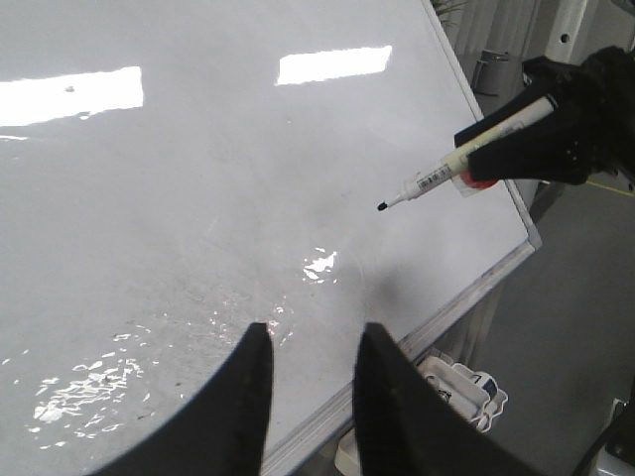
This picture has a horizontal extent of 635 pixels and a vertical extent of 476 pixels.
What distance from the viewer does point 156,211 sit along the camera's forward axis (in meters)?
0.301

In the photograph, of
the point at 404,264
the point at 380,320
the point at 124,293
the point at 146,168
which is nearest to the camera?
the point at 124,293

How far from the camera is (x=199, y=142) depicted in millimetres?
338

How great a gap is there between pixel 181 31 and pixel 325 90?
0.464ft

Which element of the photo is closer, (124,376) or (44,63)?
(124,376)

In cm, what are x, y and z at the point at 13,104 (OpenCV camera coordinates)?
(-16.4, -6.1, 26.5)

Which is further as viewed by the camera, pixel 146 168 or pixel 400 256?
pixel 400 256

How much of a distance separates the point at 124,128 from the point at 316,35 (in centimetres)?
22.9

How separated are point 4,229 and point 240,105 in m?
0.185

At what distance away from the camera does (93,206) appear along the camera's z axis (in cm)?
27.7

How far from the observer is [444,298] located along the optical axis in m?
0.475

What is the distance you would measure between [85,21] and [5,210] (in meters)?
0.134

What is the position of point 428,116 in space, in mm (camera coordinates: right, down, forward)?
(125, -116, 557)

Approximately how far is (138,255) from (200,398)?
0.224 m

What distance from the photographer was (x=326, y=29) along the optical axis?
477mm

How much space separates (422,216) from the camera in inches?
19.31

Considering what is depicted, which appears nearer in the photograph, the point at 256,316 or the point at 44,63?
the point at 44,63

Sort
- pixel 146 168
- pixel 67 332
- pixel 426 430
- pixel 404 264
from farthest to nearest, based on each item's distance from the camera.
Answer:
pixel 404 264
pixel 146 168
pixel 67 332
pixel 426 430

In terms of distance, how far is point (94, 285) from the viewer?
26.5cm

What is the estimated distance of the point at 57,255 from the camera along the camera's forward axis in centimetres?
25.7

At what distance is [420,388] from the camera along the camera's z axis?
90mm

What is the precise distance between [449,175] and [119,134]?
0.216 m

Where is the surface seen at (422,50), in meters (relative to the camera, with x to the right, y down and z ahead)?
(0.126, -0.203, 0.595)
